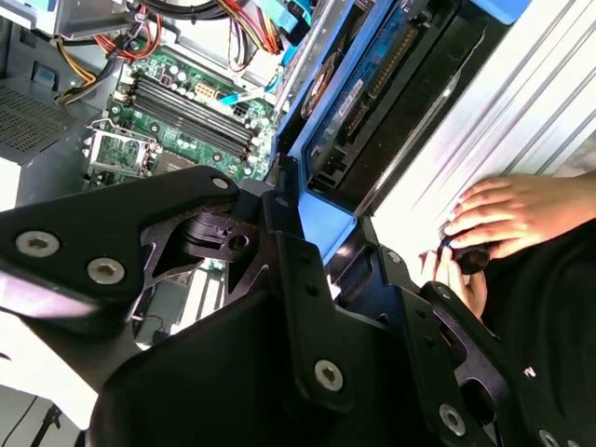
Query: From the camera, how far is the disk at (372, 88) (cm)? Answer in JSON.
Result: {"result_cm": 12.8}
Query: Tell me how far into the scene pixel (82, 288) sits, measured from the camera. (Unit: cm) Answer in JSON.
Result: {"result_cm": 6.1}
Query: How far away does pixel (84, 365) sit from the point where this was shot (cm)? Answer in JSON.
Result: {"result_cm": 6.1}
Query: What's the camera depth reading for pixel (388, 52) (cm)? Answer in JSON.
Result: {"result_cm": 12.4}
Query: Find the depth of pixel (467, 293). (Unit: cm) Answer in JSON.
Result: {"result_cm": 49.9}
